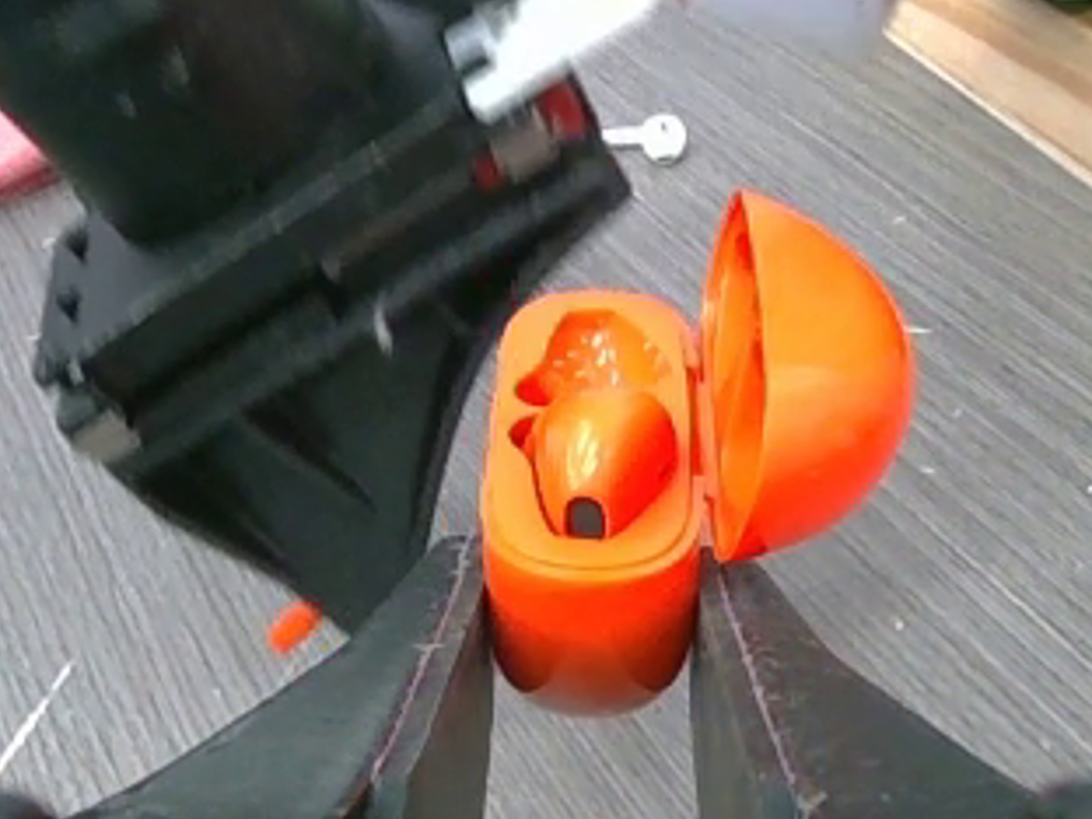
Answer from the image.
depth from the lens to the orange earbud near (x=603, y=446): 5 inches
